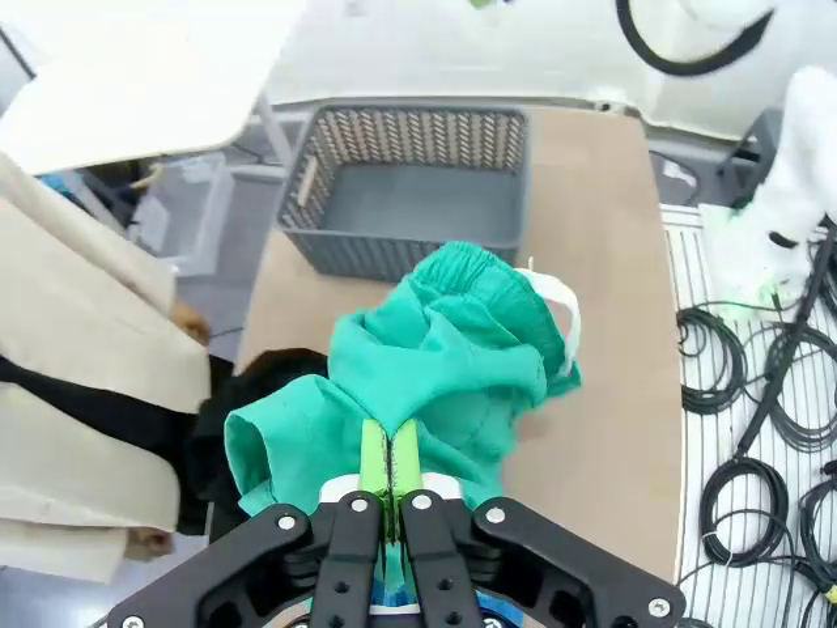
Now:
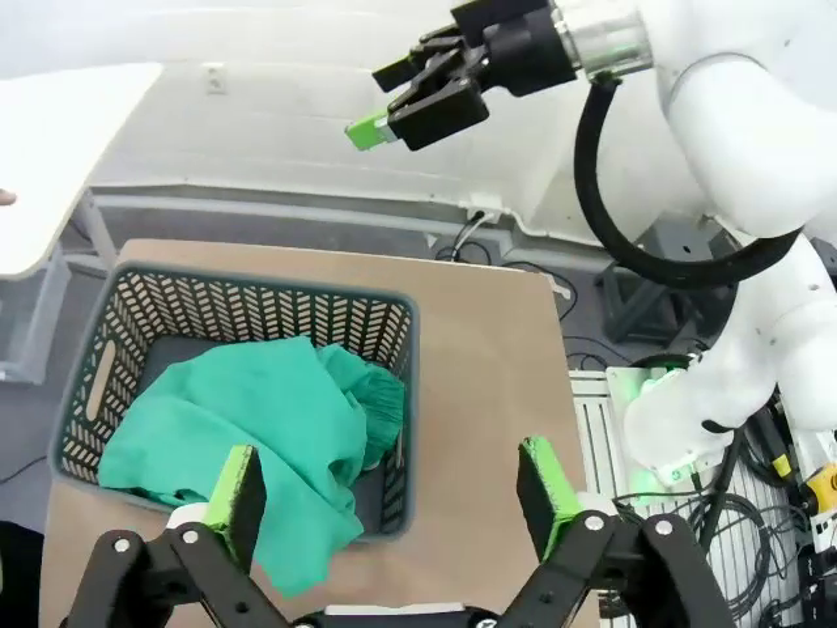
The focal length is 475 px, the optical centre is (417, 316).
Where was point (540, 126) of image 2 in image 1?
[650, 24]
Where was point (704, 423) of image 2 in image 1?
[770, 235]
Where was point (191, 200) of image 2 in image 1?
hidden
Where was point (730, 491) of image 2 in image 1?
[813, 325]
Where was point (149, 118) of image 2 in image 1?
[295, 41]
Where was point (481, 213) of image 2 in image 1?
[607, 106]
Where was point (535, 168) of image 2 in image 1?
hidden
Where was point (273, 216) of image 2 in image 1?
hidden
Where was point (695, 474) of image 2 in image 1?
[774, 295]
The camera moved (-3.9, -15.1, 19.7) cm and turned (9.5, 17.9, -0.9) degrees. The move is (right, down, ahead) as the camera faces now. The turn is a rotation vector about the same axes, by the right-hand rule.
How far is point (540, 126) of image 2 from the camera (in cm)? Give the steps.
Same point in image 1: (650, 24)
Lens distortion: too large to triangulate
Depth by eye ≈ 153.4 cm
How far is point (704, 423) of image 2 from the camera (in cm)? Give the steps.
Same point in image 1: (770, 235)
Lens distortion: too large to triangulate
Depth by eye ≈ 54.4 cm
